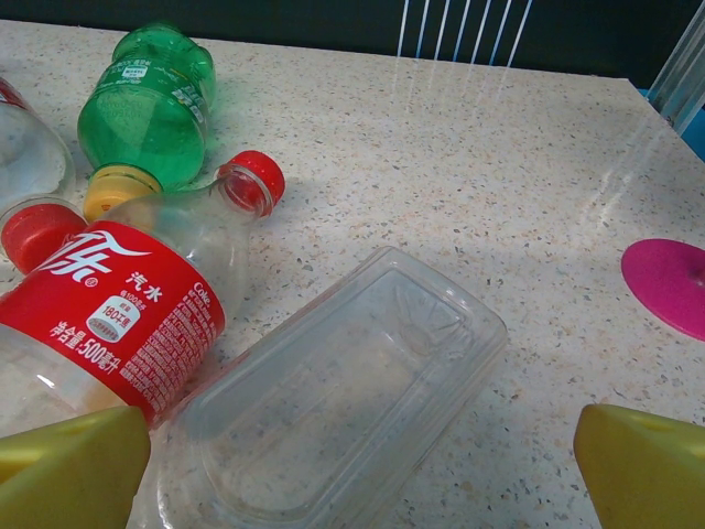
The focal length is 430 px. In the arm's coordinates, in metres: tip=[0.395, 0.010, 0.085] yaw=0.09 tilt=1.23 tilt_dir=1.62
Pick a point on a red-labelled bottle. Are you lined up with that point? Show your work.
Red-labelled bottle: at (116, 314)
Spot straight below the gripper: (338, 520)
Offset right in the picture ≈ -0.070 m
Offset up in the picture ≈ 0.037 m
Picture right, in the arm's axes = (cos(yaw), sin(yaw)) = (cos(0.09), sin(0.09)) = (0.996, 0.090)
Picture up, in the arm's axes = (-sin(yaw), cos(yaw)) = (-0.090, 0.996)
Move = offset right × picture right + offset up × picture up = -0.070 × (0.996, 0.090) + 0.037 × (-0.090, 0.996) = (-0.073, 0.031) m
Target = tip + move = (0.395, 0.010) + (-0.073, 0.031) = (0.322, 0.041) m
Length of the move = √((-0.073)² + 0.031²) = 0.079 m
Lined up (within 0.02 m)? 0.079 ≥ 0.02, so no
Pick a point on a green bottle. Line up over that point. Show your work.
Green bottle: at (149, 105)
Spot straight below the gripper: (338, 520)
Offset right in the picture ≈ -0.102 m
Offset up in the picture ≈ 0.165 m
Picture right, in the arm's axes = (cos(yaw), sin(yaw)) = (cos(0.09), sin(0.09)) = (0.996, 0.090)
Picture up, in the arm's axes = (-sin(yaw), cos(yaw)) = (-0.090, 0.996)
Move = offset right × picture right + offset up × picture up = -0.102 × (0.996, 0.090) + 0.165 × (-0.090, 0.996) = (-0.116, 0.155) m
Target = tip + move = (0.395, 0.010) + (-0.116, 0.155) = (0.279, 0.165) m
Length of the move = √((-0.116)² + 0.155²) = 0.194 m
Lined up before moving (within 0.02 m)? 0.194 ≥ 0.02, so no
